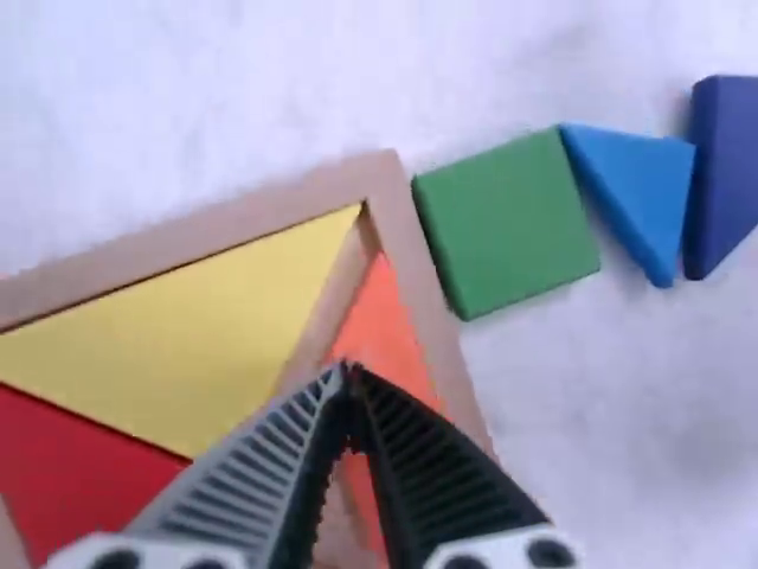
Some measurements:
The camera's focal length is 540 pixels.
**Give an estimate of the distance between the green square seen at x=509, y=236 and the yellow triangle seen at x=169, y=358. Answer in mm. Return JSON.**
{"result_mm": 79}

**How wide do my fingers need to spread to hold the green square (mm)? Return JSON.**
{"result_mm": 34}

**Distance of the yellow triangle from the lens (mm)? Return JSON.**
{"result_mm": 117}

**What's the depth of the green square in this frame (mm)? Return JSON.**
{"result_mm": 119}

